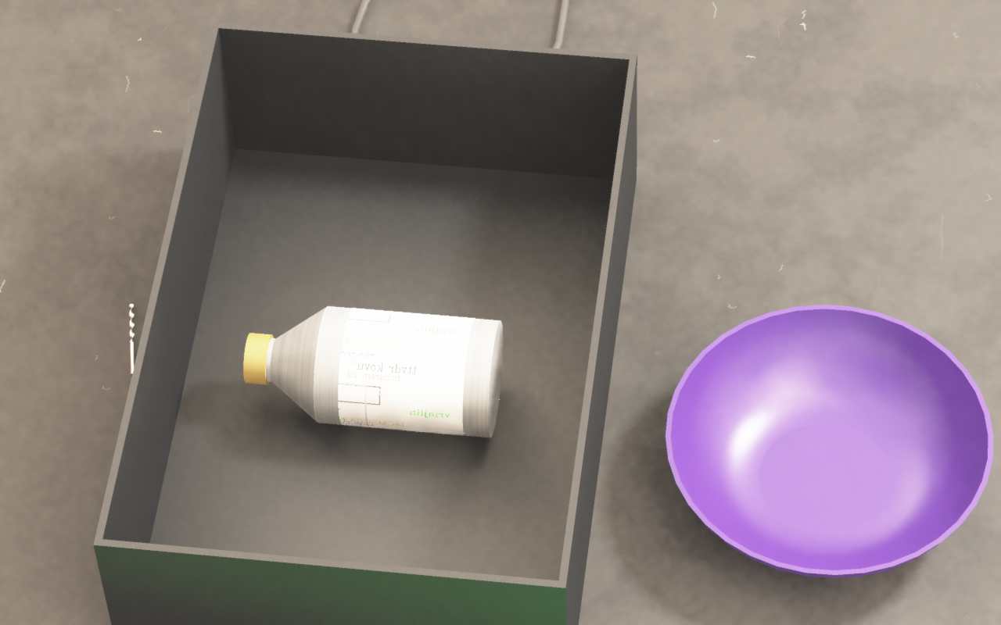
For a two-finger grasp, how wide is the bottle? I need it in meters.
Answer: Just about 0.07 meters.
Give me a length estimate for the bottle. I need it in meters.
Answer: 0.15 meters, roughly.
